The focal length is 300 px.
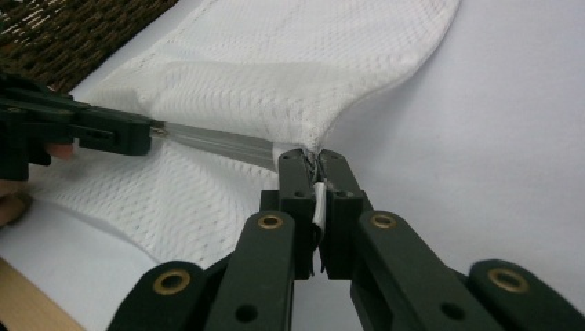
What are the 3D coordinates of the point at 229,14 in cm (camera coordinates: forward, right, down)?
(33.0, -6.9, -16.7)

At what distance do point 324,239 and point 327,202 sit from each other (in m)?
0.010

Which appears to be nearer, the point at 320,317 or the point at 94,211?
the point at 320,317

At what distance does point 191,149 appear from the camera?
18.8 centimetres

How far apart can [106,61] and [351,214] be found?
0.374 metres

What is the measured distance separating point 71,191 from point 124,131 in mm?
77

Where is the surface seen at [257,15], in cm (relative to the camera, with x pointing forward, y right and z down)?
(30.8, -3.6, -15.4)

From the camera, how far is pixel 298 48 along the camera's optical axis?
24.7 cm

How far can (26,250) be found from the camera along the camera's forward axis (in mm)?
196

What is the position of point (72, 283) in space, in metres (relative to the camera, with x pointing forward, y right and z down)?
(0.168, -0.124, 0.067)

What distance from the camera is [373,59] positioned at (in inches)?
7.86

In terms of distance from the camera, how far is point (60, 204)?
8.26 inches

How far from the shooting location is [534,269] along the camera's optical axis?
0.369 feet

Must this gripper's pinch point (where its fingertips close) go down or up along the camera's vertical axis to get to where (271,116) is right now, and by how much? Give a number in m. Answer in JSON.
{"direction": "up", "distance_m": 0.029}

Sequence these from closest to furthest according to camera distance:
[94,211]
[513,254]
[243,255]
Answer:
[243,255], [513,254], [94,211]

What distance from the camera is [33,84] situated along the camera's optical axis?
0.198 meters

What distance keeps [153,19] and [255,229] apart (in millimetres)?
402

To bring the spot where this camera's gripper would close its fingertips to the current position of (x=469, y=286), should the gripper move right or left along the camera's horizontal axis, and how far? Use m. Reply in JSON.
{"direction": "right", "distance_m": 0.025}

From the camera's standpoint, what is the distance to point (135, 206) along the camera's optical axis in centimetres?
18.2

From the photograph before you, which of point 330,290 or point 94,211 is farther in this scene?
point 94,211

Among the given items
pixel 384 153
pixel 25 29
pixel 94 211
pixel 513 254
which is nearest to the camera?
pixel 513 254

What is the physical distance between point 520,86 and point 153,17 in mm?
394

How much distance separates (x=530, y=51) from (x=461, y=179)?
10.0 cm

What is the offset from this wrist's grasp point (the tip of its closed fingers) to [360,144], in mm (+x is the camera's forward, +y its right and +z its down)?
(59, 30, -19)

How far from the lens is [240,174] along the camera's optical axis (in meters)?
0.163

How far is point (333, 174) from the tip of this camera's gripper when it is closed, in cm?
2.3
